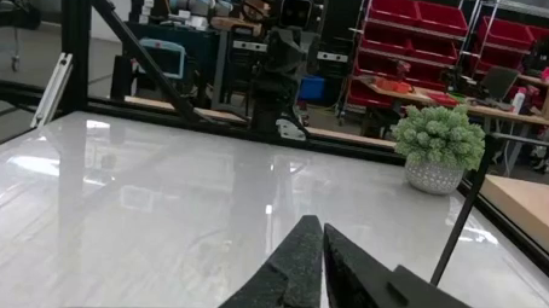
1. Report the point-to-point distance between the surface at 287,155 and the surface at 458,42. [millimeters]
4055 mm
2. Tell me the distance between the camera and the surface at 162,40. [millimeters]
2650 mm
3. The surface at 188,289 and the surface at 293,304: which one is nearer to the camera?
the surface at 293,304
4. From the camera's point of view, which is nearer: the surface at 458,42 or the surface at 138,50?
the surface at 138,50
